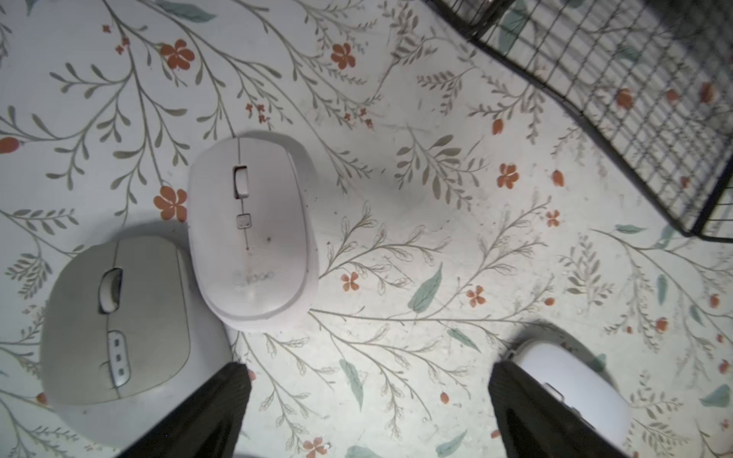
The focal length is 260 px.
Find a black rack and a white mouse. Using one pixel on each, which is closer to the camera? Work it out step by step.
Black rack: pixel (632, 62), depth ≈ 18.3 cm
White mouse: pixel (250, 233), depth ≈ 13.5 cm
Comparison: 13.5 < 18.3
Closer to the camera: white mouse
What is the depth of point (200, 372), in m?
0.13
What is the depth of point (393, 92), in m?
0.16
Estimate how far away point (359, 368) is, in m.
0.17
